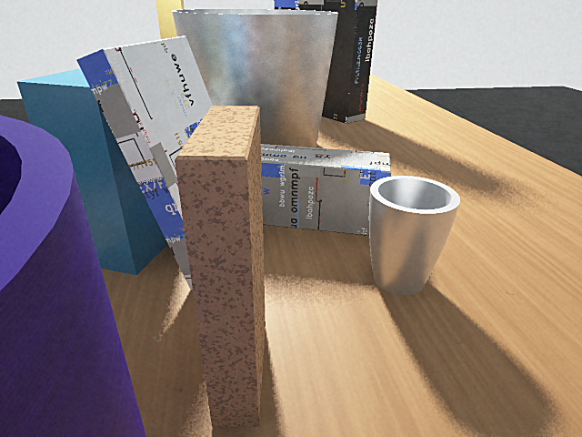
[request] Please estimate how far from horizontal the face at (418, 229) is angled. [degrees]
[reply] 86°.
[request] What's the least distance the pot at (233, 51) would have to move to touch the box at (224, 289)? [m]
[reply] 0.20 m.
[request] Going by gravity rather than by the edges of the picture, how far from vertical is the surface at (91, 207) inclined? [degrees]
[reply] 0°.
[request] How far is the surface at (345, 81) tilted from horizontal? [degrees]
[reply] 90°.
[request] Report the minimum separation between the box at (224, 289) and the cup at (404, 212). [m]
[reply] 0.06 m.
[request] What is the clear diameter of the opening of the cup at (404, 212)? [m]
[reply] 0.04 m.
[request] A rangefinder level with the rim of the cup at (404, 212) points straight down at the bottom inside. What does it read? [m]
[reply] 0.06 m.
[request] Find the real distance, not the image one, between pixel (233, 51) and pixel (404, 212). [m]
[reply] 0.22 m.
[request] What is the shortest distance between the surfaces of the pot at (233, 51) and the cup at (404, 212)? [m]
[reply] 0.16 m.
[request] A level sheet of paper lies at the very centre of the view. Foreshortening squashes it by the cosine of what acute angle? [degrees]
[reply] 61°.
